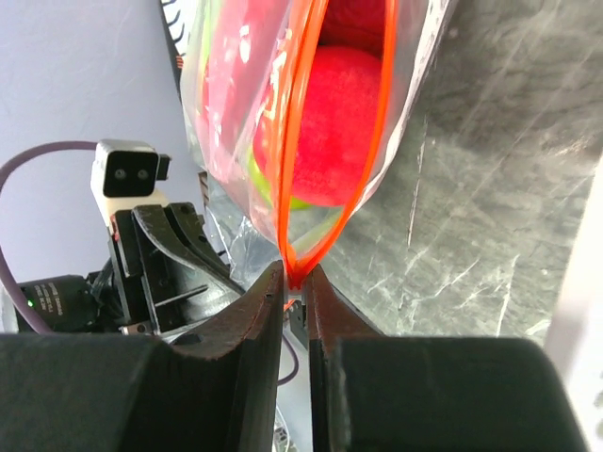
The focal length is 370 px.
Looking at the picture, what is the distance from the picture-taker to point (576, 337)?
19.0 cm

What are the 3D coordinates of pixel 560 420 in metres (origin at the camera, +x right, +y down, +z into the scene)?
(0.020, 0.016, 0.029)

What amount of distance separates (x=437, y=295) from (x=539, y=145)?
0.430 feet

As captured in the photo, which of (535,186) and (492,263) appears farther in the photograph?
(492,263)

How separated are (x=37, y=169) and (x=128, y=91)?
0.188 m

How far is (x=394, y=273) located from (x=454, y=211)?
0.091 metres

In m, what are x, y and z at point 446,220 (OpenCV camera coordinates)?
(0.090, -0.002, 0.242)

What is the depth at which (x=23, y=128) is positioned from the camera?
0.544 metres

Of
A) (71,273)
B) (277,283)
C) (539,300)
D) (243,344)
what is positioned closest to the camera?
(243,344)

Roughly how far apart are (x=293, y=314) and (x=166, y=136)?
391 mm

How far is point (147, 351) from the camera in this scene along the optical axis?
0.035 metres

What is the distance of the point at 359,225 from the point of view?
0.328 metres

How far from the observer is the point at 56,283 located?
0.999ft

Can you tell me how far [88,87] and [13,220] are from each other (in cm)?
24.7

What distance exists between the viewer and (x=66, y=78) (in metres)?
0.547

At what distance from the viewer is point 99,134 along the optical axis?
0.601 m

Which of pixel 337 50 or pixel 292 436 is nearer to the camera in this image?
pixel 337 50

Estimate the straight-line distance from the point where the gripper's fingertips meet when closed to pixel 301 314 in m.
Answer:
0.369

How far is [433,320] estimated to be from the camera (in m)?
0.282

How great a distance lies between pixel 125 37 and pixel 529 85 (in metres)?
0.593

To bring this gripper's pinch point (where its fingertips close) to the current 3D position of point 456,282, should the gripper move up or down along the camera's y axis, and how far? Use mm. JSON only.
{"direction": "down", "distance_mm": 21}

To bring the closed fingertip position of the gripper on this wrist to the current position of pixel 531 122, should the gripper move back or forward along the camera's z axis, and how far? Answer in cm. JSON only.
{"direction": "forward", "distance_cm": 2.7}

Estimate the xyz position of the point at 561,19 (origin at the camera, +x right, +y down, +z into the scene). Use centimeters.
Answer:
(10.6, -8.6, 15.4)

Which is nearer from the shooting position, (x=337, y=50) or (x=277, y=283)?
(x=277, y=283)

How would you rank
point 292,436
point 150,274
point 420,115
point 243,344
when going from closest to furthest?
point 243,344 → point 420,115 → point 150,274 → point 292,436

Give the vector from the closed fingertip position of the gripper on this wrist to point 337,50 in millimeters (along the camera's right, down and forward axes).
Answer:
(18, -92, 7)

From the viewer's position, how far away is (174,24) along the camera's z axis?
544mm
